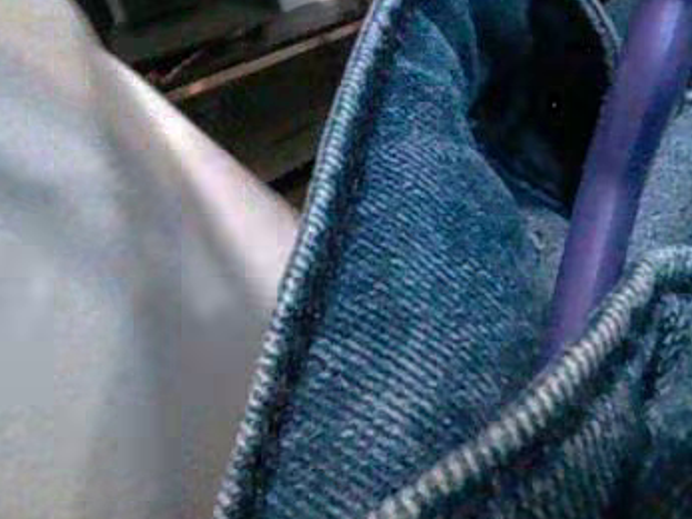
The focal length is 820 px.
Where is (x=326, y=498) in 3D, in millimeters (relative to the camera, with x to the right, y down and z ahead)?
(-2, 21, 72)

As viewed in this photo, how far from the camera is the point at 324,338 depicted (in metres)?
0.073

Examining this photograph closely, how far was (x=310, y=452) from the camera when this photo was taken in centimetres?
7.2

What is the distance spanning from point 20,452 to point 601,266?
10.1 centimetres

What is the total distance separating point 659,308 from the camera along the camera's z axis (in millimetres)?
71

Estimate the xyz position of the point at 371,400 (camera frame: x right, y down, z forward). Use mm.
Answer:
(2, 13, 73)

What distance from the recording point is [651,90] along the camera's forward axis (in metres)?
0.089

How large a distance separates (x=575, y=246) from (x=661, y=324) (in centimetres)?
1.6

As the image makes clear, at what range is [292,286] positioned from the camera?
0.074 meters

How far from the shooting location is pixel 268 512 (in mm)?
72

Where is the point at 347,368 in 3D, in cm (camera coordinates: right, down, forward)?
(0.0, 1.0, 7.3)

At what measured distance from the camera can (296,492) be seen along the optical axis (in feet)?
0.235

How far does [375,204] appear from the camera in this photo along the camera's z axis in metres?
0.078

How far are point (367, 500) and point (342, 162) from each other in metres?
0.031

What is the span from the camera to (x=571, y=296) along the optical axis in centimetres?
8.1

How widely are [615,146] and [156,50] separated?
63.2cm
